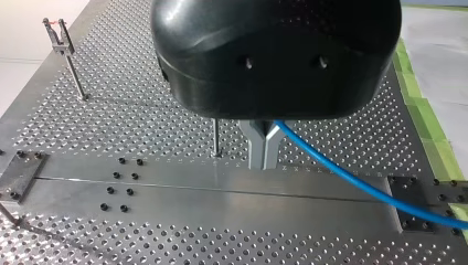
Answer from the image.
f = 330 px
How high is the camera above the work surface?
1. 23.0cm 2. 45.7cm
2.
